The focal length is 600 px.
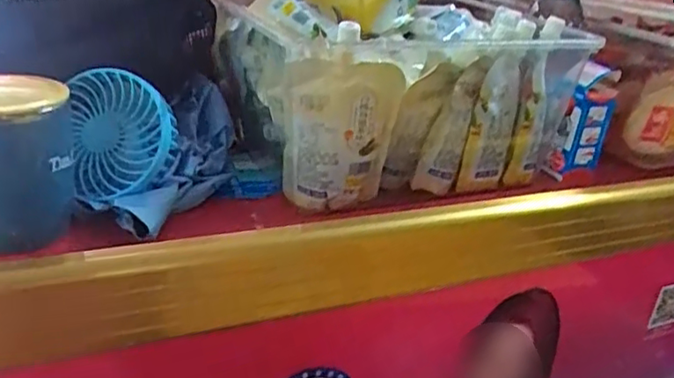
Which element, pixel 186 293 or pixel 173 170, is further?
pixel 173 170

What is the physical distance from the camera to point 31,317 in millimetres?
354

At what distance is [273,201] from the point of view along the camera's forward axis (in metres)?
0.513

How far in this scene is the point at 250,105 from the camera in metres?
0.578

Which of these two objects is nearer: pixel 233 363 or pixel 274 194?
pixel 233 363

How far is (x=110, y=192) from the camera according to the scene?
1.496 ft

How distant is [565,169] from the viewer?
0.593 metres

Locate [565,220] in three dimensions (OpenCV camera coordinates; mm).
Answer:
(191, 26, 506)

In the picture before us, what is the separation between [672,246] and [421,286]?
0.302m

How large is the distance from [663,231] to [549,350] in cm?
16.3

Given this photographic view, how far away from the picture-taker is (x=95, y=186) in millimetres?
463

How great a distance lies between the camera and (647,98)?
0.595 metres

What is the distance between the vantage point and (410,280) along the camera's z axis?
47.5 cm

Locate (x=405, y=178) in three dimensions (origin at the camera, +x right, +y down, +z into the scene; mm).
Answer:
(60, -10, 532)

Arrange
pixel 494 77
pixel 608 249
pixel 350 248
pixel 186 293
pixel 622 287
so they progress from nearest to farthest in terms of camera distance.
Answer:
pixel 186 293 → pixel 350 248 → pixel 494 77 → pixel 608 249 → pixel 622 287

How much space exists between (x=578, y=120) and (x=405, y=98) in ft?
0.665

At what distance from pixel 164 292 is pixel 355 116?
18.6cm

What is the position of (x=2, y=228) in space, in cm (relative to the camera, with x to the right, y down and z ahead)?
(-25.2, 3.0, 45.6)

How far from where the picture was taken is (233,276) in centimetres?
40.7

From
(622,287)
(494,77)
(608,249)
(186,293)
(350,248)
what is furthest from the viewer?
(622,287)

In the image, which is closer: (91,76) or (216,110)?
(91,76)

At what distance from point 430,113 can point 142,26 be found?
10.35 inches

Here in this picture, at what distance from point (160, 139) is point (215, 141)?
6.2cm
